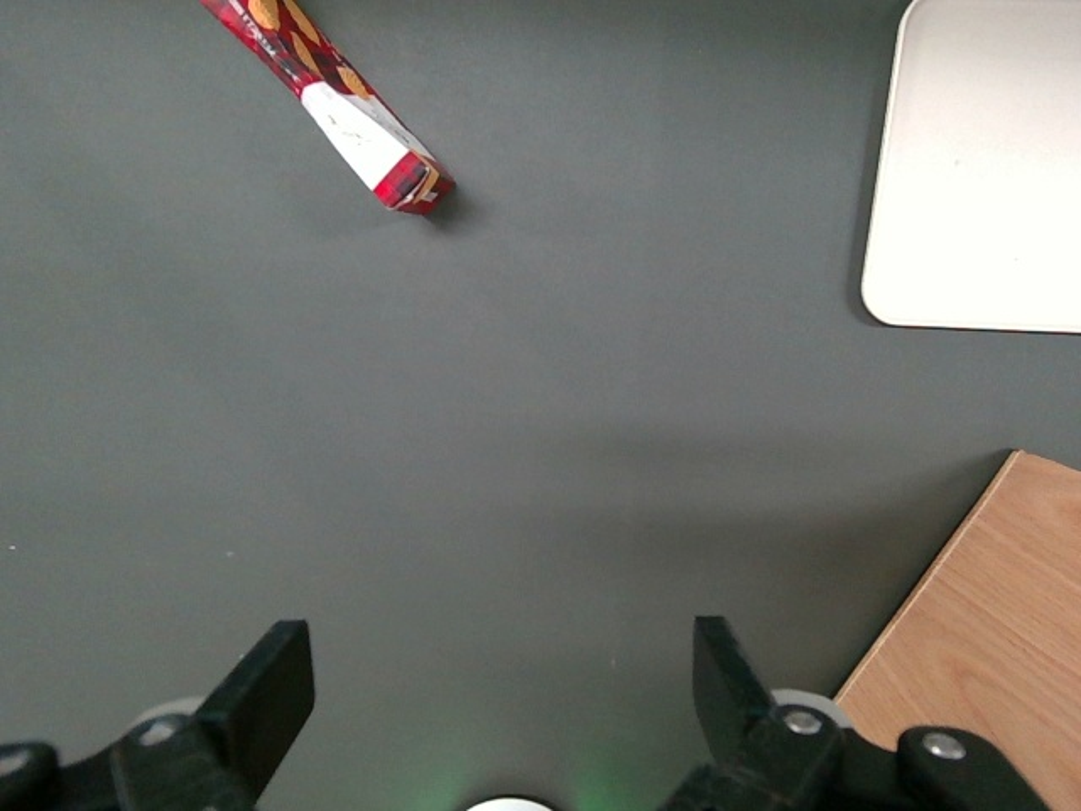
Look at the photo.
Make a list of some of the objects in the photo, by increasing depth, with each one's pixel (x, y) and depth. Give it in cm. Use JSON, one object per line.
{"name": "red snack box", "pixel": [369, 136], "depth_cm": 44.9}
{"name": "white tray", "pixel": [977, 218], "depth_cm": 54.7}

